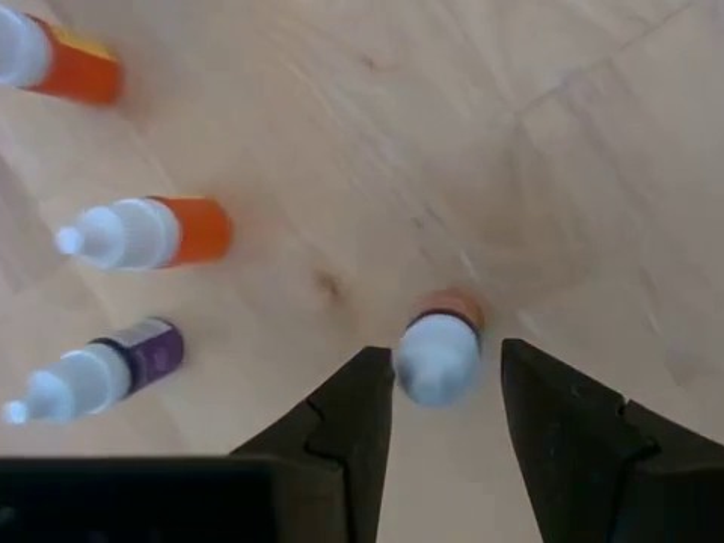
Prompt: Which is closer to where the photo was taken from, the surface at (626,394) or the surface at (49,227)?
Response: The surface at (626,394)

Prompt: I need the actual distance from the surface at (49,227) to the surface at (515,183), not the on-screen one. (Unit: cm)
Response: ~15.1 centimeters

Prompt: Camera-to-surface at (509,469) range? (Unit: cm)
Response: ~13.1 centimeters

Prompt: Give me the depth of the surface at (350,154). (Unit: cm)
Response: ~13.6 centimeters

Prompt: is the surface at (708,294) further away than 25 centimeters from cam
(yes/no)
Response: No

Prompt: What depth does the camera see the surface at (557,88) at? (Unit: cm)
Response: ~11.8 centimeters

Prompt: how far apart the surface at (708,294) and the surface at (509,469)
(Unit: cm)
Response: ~6.9 centimeters

